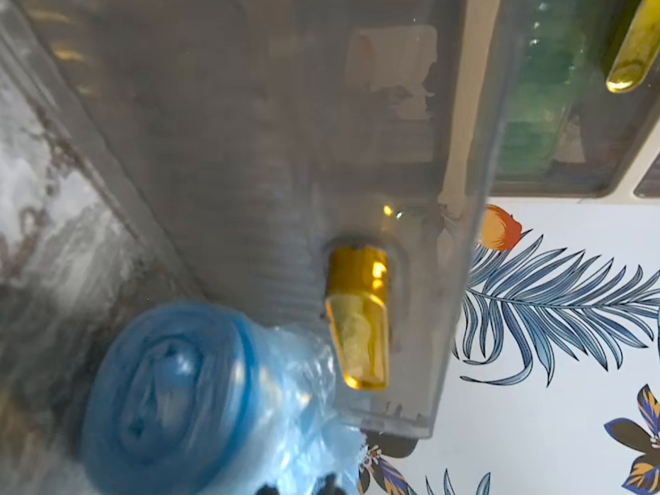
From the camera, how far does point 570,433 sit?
1.971ft

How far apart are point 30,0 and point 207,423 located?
69 mm

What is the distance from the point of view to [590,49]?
0.179 meters

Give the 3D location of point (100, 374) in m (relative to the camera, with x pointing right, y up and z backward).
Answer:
(-0.044, -0.023, -0.089)

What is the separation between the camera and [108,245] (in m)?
0.095

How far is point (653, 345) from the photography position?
0.624 meters

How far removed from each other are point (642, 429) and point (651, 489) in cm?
6.1

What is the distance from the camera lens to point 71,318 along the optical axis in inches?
3.34

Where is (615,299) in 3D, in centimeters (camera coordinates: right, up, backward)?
(37.8, -6.5, -65.6)

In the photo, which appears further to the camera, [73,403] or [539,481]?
[539,481]

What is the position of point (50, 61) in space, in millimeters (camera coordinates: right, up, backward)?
(-47, 29, -77)

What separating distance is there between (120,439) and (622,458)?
2.157ft

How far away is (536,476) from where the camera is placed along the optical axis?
0.591 m

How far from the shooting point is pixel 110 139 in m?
0.089

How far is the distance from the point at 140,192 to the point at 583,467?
646mm

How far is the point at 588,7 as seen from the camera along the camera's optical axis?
0.552 feet

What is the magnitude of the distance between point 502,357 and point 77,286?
0.644 meters

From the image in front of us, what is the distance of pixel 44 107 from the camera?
0.077 meters
